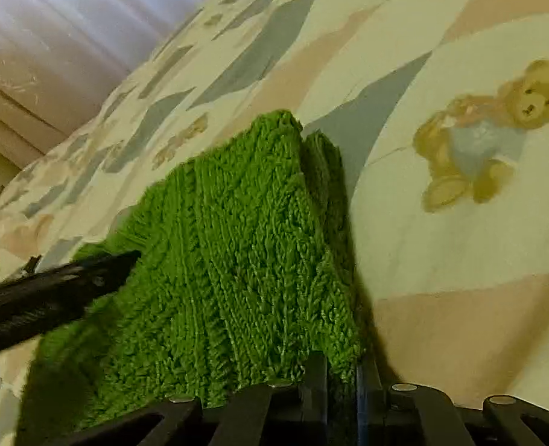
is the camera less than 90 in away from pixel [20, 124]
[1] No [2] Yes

2

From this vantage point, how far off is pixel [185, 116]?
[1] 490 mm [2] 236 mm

1

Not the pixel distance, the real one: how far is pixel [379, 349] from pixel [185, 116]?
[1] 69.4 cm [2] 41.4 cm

2

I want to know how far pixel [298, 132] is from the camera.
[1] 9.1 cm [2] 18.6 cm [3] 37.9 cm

2

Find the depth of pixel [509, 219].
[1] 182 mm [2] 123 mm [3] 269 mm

2

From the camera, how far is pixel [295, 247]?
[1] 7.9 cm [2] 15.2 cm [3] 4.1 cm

2

